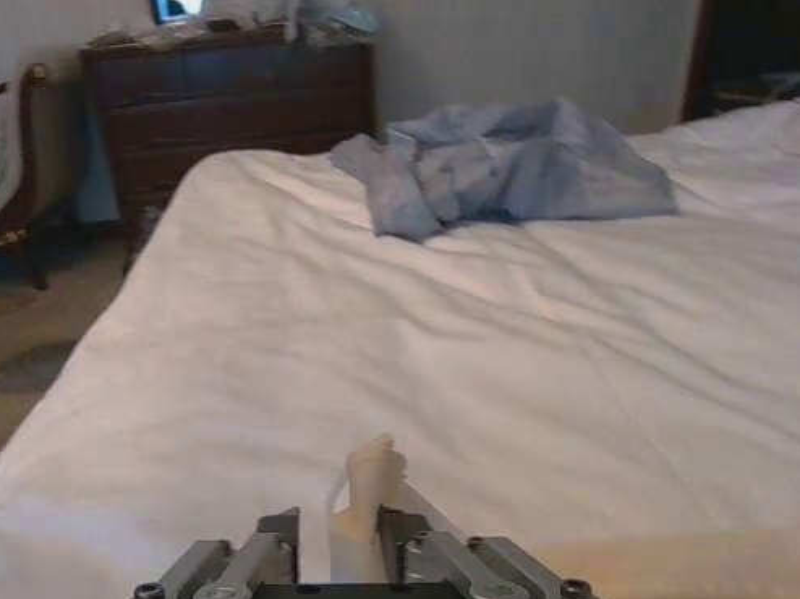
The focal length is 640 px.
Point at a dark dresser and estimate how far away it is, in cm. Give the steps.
Location: (195, 99)
Edges: (105, 149), (371, 78)
Span in the image = sqrt((371 - 105)^2 + (149 - 78)^2) = 275 px
Real span ≈ 114.4 cm
Depth = focal length * real span / span in the image = 640 * 114.4 / 275 = 266.2 cm
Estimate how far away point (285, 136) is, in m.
2.687
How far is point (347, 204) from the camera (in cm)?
95.0
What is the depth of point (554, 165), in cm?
82.6
